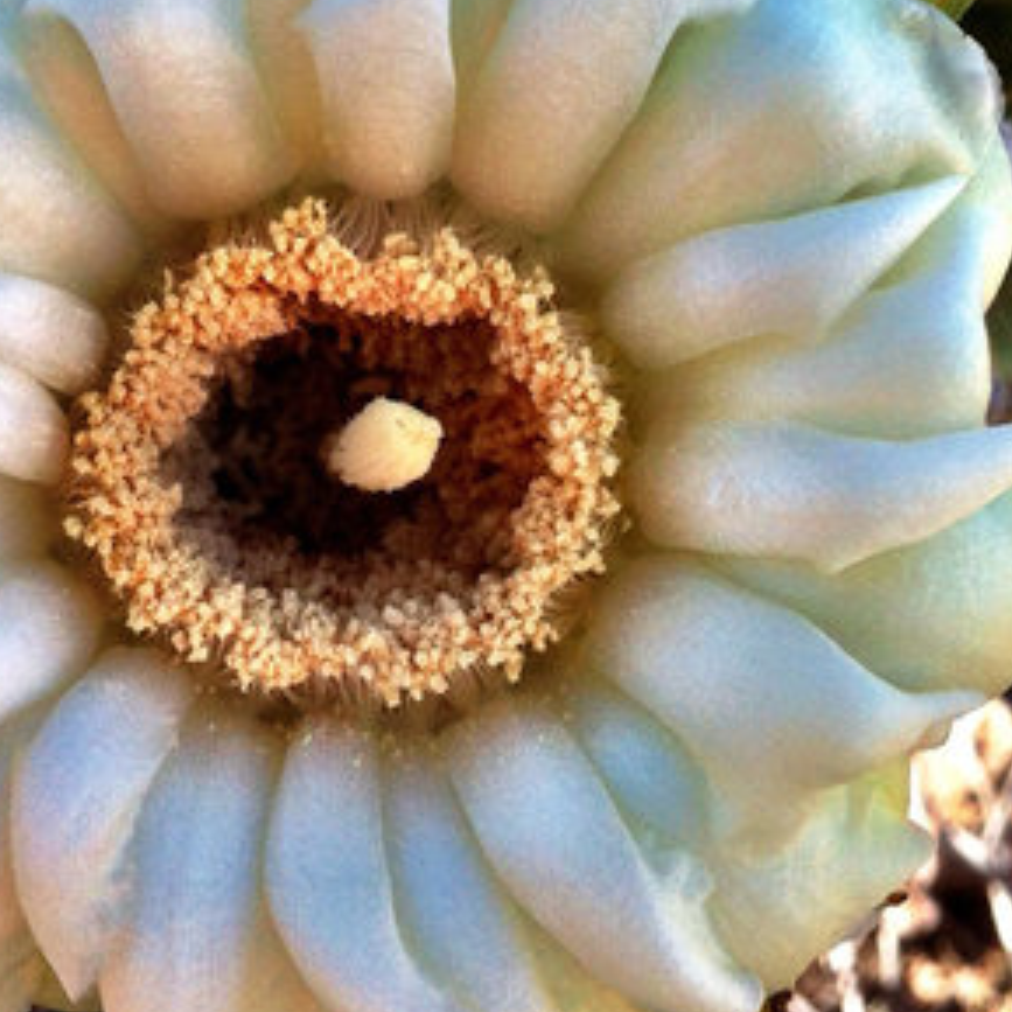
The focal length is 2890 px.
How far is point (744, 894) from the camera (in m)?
0.176
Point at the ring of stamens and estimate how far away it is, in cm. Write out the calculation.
Location: (271, 484)
Endpoints: (75, 463), (614, 463)
Size in the image = 614 - 75 = 539 px
Real size ≈ 3.6 cm
Depth = focal length * real size / size in the image = 2890 * 3.6 / 539 = 19.3 cm
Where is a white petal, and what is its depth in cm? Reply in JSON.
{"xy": [225, 982], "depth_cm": 17.7}
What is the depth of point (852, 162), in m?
0.177
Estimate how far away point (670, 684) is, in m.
0.182
